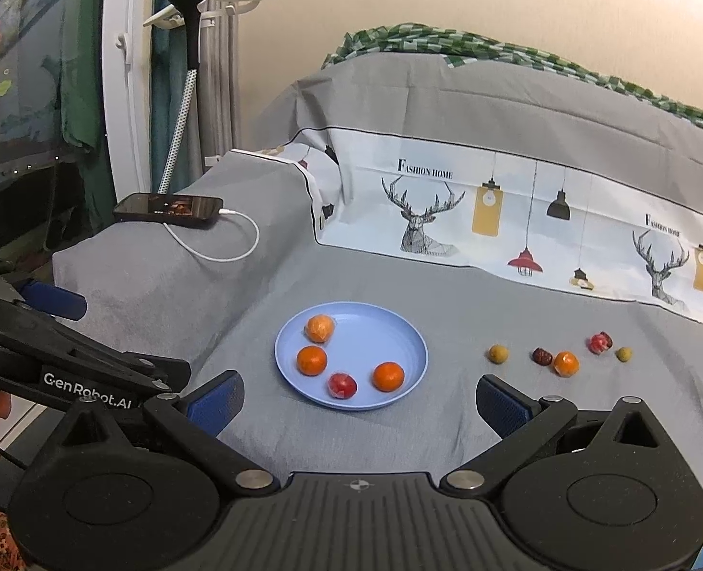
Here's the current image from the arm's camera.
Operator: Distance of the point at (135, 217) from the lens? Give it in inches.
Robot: 17.2 inches
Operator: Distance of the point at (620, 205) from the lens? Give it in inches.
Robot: 25.3 inches
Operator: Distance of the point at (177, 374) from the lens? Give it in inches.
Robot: 6.7 inches
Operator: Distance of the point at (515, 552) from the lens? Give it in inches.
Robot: 1.4 inches
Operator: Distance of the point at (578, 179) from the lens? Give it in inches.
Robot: 26.4 inches
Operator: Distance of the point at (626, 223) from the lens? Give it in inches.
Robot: 25.4 inches
